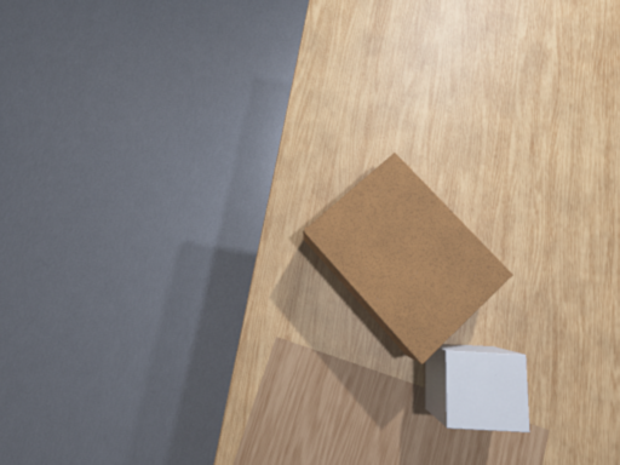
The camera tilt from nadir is 10 deg.
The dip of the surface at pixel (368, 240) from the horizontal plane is 0 deg.
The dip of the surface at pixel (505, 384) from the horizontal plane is 0 deg.
